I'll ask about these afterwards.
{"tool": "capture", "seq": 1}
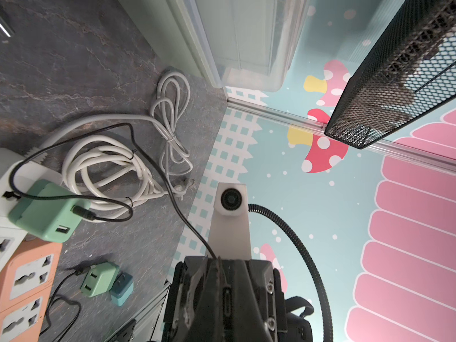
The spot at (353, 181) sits 72 centimetres from the camera.
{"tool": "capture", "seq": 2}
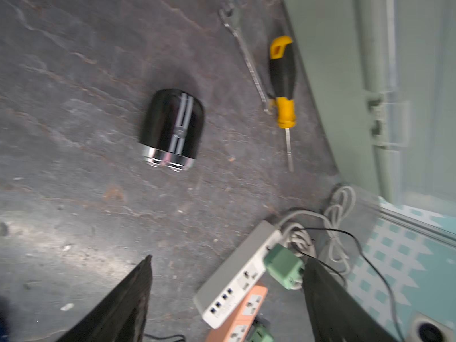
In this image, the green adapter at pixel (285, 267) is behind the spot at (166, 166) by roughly 7 centimetres.
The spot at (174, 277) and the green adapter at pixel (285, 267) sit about 15 centimetres from each other.
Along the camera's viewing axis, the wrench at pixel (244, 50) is 22 centimetres out.
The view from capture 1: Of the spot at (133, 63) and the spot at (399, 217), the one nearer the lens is the spot at (133, 63).
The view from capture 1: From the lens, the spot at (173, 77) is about 37 centimetres away.
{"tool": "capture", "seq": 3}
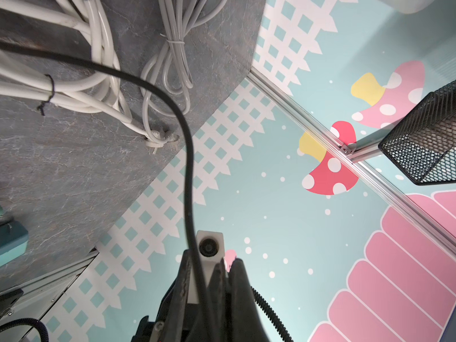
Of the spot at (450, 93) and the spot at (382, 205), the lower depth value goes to the spot at (450, 93).
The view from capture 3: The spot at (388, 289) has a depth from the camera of 59 centimetres.
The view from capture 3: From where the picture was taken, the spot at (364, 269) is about 60 centimetres away.
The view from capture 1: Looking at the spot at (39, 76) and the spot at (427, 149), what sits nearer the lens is the spot at (39, 76).
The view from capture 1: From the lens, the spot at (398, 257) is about 65 centimetres away.
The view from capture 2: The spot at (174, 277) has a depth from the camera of 25 centimetres.
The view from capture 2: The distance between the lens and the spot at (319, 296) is 8 centimetres.
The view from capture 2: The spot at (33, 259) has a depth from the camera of 16 centimetres.
